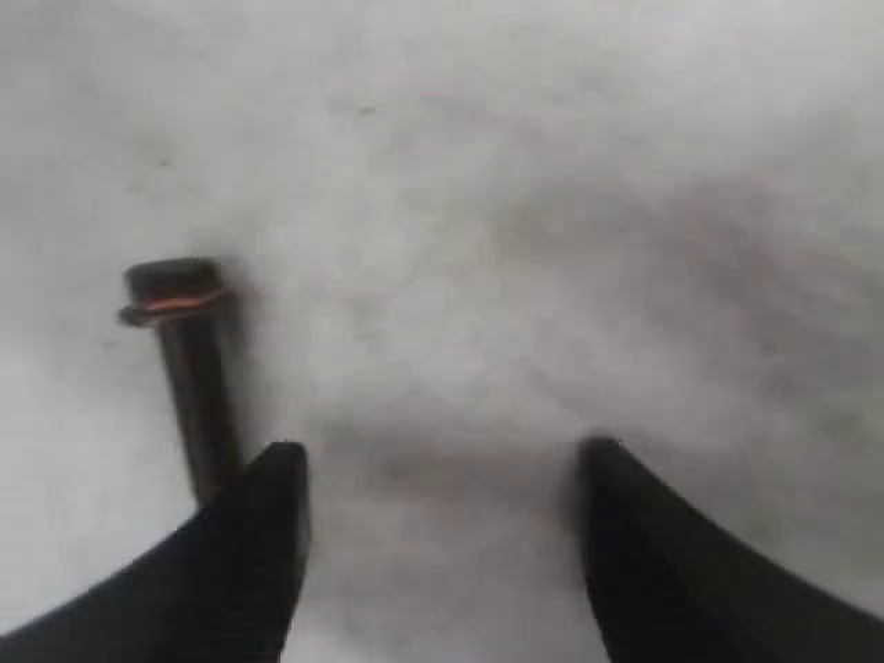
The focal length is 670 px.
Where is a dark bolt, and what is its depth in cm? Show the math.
Position in the image: (180, 296)
Opposite edges: (157, 261), (239, 455)
Apparent size = √((239 - 157)² + (455 - 261)²) = 211 px
True size ≈ 3.8 cm
Depth = focal length × true size / apparent size = 670 × 3.8 / 211 = 12.1 cm
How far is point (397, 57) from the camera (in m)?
0.116
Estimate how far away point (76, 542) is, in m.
0.143
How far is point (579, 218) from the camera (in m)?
0.116
